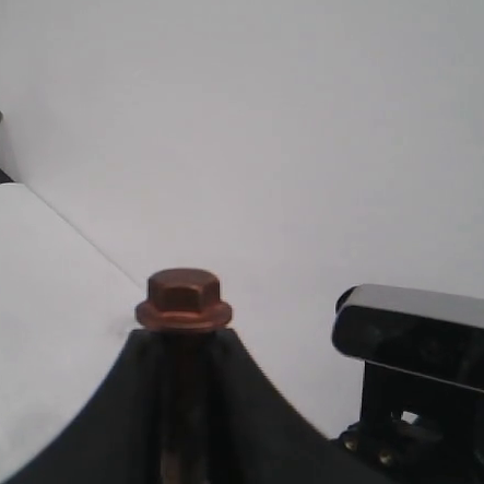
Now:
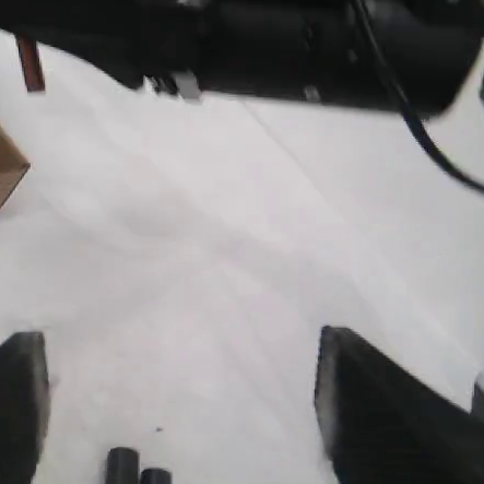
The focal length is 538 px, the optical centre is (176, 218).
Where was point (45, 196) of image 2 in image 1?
out of view
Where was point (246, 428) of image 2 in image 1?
out of view
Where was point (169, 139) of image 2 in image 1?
[6, 291]
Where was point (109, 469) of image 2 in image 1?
out of view
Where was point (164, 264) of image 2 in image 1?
[1, 431]
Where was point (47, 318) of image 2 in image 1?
out of view
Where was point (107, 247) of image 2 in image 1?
out of view
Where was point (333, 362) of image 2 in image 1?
on the gripper
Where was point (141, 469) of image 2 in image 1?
out of view
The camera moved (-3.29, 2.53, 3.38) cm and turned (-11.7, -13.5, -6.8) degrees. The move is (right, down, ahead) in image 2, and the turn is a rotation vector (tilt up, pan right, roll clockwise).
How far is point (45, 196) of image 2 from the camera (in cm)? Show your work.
Same point in image 1: out of view, so can't triangulate
Depth: about 39.0 cm
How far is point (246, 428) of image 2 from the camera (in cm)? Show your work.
Same point in image 1: out of view, so can't triangulate
Depth: about 36.1 cm
